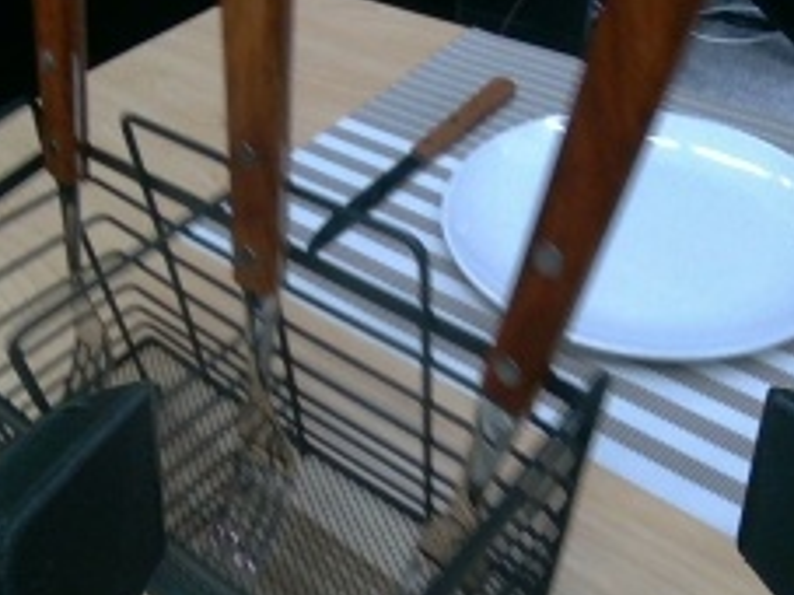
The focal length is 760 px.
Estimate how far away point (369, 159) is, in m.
0.468
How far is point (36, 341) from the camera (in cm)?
38.2
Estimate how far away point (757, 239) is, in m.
0.390
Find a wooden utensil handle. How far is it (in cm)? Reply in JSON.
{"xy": [257, 141], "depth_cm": 17.4}
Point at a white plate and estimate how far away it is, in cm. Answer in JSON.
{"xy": [725, 267], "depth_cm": 37.8}
